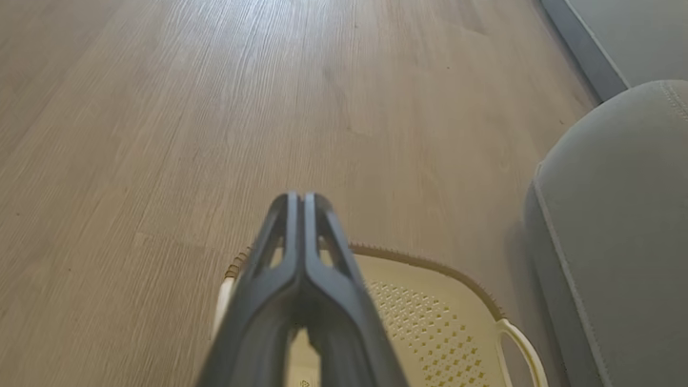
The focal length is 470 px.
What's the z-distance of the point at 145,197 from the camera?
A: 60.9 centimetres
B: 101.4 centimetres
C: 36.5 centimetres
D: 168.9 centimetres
A
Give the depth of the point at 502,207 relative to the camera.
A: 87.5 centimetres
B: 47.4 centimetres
A
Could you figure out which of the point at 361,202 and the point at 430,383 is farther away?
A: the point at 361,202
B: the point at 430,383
A
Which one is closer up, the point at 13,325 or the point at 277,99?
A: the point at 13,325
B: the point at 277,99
A
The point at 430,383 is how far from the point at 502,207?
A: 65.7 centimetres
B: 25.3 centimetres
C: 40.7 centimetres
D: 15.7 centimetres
C
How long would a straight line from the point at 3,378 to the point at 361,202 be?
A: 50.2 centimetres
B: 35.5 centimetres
A
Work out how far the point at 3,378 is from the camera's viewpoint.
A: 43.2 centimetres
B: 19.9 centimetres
A
